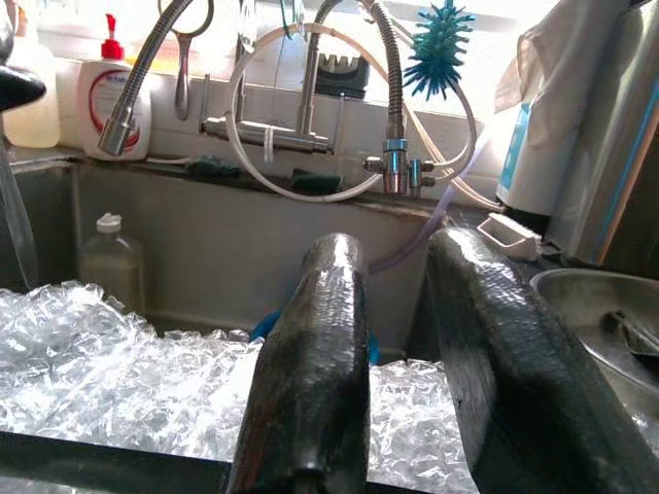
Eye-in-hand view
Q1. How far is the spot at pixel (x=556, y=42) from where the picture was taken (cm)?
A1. 41.9 cm

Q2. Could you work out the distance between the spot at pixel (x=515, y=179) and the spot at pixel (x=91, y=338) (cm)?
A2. 45.7 cm

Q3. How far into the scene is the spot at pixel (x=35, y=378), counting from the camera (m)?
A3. 0.124 m

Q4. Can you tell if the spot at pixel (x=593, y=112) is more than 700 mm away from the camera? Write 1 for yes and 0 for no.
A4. 0

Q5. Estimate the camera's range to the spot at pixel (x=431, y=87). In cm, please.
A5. 40.4 cm

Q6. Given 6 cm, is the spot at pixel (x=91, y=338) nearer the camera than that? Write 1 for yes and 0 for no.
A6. 0

